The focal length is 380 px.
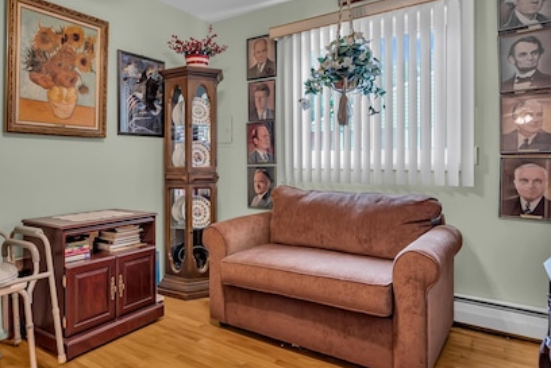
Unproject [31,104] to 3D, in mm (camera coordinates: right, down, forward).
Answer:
(-1607, -523, 2270)

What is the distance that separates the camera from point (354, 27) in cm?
312

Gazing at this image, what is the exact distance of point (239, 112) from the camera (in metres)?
3.66

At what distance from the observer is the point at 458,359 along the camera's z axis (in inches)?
95.6

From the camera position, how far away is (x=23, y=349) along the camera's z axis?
2.15m

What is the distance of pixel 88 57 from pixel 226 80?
142 cm

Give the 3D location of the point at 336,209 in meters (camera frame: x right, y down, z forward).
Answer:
(0.41, 0.17, 2.83)

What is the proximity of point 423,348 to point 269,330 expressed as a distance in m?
0.85

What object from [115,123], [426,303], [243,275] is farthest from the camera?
[115,123]

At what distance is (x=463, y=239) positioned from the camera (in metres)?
2.93

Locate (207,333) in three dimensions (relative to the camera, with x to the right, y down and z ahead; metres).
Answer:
(-0.47, 0.98, 2.54)

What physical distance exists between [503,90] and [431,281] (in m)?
1.47

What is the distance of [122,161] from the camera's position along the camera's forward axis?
2.98m

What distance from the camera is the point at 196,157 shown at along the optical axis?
10.8 ft

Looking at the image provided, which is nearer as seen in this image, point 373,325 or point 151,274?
point 373,325

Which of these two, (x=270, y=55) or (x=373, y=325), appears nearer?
(x=373, y=325)

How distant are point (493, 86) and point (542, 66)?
0.86ft

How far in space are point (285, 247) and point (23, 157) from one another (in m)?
1.90

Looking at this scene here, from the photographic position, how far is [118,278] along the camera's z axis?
7.95 ft

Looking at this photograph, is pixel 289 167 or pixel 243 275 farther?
pixel 289 167

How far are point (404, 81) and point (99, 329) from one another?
2695 mm

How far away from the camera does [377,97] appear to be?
10.0 ft

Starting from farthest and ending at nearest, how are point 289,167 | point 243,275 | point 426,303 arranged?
point 289,167
point 243,275
point 426,303
